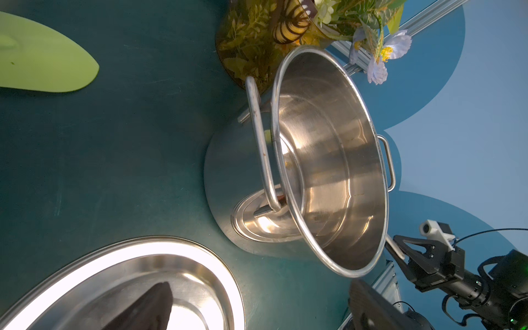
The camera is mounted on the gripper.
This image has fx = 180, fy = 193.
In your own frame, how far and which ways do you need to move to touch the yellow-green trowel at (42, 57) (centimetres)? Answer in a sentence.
The TCP reaches the yellow-green trowel at (42, 57) after a tool-frame translation of 22.3 cm to the left, 10.0 cm up and 15.5 cm forward.
